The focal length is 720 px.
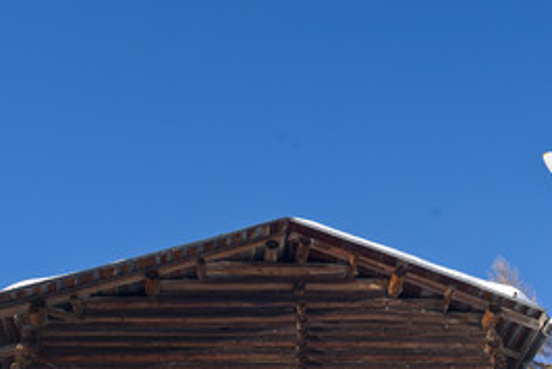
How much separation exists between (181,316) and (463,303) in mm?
5641

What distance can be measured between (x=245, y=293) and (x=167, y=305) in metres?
1.53

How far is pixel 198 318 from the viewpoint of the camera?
14309 mm

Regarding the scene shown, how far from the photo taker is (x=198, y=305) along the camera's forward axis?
14.4 meters

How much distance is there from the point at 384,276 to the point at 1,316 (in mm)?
7332

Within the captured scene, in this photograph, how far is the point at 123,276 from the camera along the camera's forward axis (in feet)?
47.0

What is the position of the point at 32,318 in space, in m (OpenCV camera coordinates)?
(-4.45, 2.46, 13.94)

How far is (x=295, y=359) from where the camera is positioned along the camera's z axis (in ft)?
45.9

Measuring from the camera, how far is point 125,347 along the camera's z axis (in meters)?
14.0

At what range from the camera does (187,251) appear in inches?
566

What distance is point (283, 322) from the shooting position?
14336mm

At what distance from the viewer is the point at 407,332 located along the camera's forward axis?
14.4 meters

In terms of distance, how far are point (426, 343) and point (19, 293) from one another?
772 centimetres

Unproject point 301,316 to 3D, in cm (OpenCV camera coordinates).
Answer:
(53, 259, 1435)

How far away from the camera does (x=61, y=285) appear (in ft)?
45.7

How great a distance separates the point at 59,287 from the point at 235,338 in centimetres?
342

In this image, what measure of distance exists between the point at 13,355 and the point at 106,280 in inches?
98.3

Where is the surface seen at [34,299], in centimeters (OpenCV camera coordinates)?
(-443, 212, 1396)
